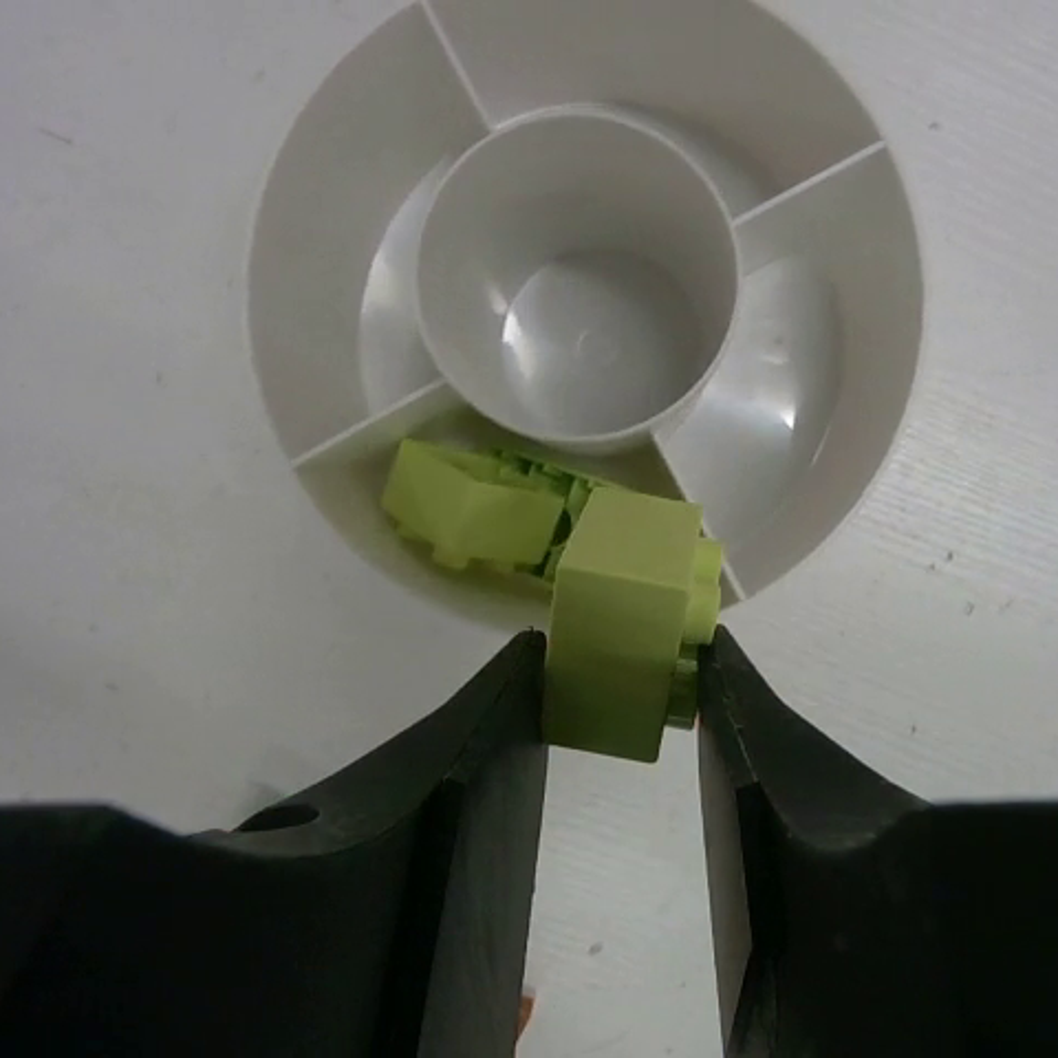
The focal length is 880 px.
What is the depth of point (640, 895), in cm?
29.3
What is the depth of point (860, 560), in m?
0.29
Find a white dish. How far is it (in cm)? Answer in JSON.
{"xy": [673, 148], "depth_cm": 16.2}
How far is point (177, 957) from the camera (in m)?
0.04
